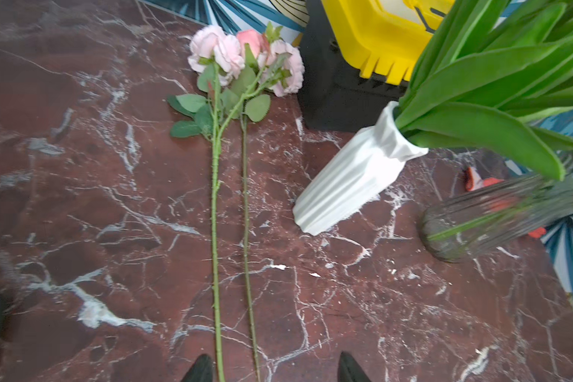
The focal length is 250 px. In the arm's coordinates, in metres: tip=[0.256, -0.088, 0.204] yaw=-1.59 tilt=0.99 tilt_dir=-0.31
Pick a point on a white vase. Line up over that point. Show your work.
White vase: at (353, 180)
Spot straight below the gripper: (197, 356)
Offset right in the picture: about 0.115 m
Offset up in the picture: about 0.148 m
Picture right, in the arm's axes = (cos(yaw), sin(yaw)) = (cos(-1.59), sin(-1.59)) = (-0.019, -1.000)
Picture up, in the arm's axes = (-sin(yaw), cos(yaw)) = (1.000, -0.019)
Move = offset right * picture right + offset up * picture up = 0.115 * (-0.019, -1.000) + 0.148 * (1.000, -0.019) = (0.146, -0.118) m
Goal = tip + move = (0.256, -0.088) + (0.146, -0.118) = (0.402, -0.206) m
Distance to move = sqrt(0.146^2 + (-0.118)^2) = 0.188 m
Lined up before moving (within 0.02 m)? 0.188 >= 0.02, so no
